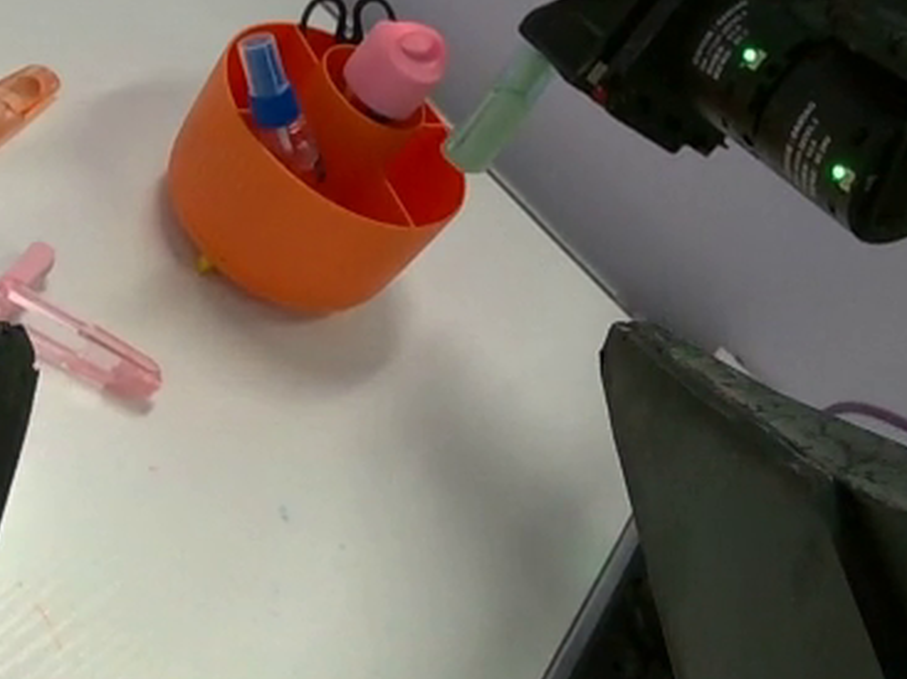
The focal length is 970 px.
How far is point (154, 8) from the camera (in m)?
0.65
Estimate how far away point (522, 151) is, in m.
0.79
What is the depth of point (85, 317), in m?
0.45
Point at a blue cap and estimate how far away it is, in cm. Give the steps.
Position in the image: (273, 97)
Opposite edges: (250, 36), (280, 127)
Span in the image = √((280 − 250)² + (127 − 36)²) = 96 px
Physical span ≈ 4.4 cm
Distance from the camera = focal length × physical span ÷ span in the image = 970 × 4.4 ÷ 96 = 44.5 cm
